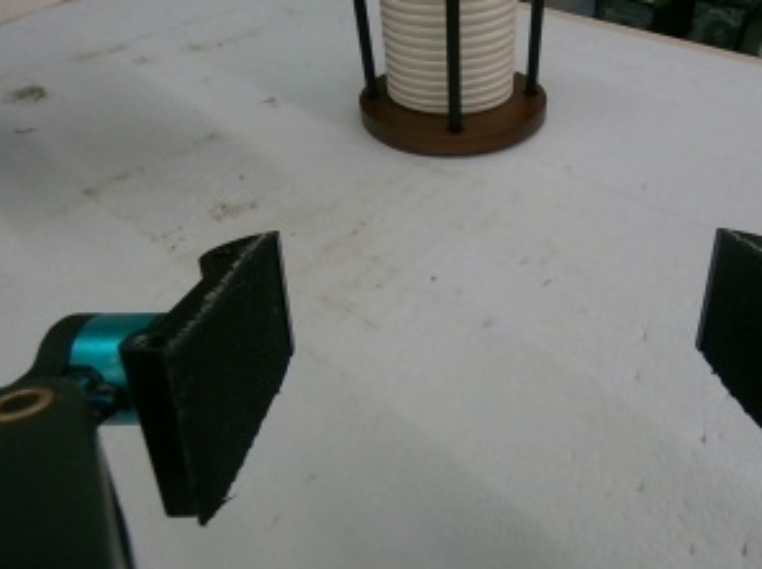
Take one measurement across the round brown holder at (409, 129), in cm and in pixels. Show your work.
Physical size ~ 9.8 cm
Opposite edges: (363, 116), (545, 113)
Size in the image = sqrt((545 - 363)**2 + (116 - 113)**2) = 182 px
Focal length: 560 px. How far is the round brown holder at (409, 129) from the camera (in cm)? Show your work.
Distance from the camera = focal length * physical size / size in the image = 560 * 9.8 / 182 = 30.2 cm
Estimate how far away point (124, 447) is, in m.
0.166
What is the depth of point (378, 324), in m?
0.201
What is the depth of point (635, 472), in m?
0.158
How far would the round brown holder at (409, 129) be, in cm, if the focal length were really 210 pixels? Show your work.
Distance from the camera = focal length * physical size / size in the image = 210 * 9.8 / 182 = 11.3 cm
